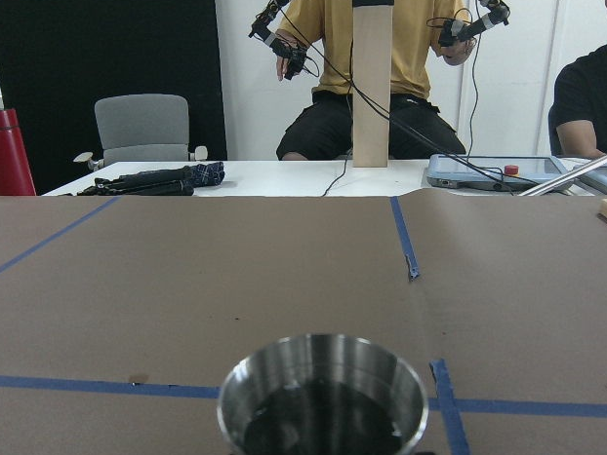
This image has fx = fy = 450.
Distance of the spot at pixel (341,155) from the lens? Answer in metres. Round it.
Estimated at 1.5 m.

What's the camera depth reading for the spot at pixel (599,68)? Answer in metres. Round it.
Estimated at 1.4 m.

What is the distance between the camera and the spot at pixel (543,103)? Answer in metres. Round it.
I'd estimate 2.4 m.

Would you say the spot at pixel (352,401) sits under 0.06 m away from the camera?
nope

